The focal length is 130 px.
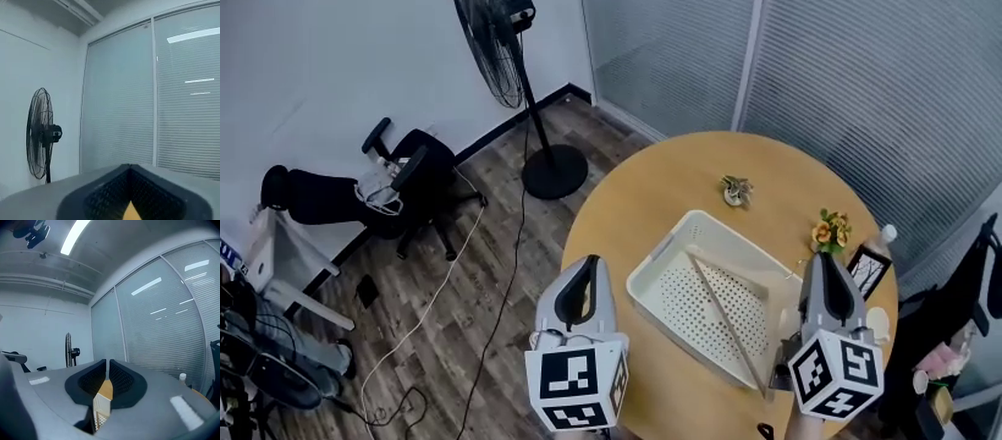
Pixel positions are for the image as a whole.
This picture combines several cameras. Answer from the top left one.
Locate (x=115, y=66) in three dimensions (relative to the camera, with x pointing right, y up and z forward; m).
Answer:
(0.063, 0.514, 1.436)

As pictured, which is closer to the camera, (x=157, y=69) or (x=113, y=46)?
(x=157, y=69)

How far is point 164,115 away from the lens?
1.053 meters

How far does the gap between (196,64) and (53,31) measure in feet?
6.277

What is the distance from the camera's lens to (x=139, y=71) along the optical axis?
4.058 feet

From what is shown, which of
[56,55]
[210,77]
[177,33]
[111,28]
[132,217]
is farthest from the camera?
[56,55]

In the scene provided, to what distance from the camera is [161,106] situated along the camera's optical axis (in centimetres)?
107.2

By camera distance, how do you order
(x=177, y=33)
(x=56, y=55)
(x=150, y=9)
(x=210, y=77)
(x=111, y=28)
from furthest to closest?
(x=56, y=55) → (x=111, y=28) → (x=150, y=9) → (x=177, y=33) → (x=210, y=77)

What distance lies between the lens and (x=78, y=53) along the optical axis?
6.362 feet

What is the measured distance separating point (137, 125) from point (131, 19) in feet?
4.193

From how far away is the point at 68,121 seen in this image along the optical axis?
1.830 metres

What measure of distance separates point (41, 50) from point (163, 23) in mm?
1549

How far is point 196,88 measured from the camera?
0.890m

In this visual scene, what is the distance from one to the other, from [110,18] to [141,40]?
0.737 meters

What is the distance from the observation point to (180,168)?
3.028ft

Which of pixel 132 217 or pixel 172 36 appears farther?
pixel 172 36

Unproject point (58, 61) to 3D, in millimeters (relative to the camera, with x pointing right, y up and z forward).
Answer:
(-753, 691, 1723)

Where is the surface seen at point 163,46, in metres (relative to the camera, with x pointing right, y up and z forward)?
(0.510, 0.623, 1.088)

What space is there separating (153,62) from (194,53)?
0.387m

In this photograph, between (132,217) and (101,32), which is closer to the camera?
(132,217)

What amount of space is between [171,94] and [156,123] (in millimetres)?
296

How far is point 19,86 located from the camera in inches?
53.42

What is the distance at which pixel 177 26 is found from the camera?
99.6 cm
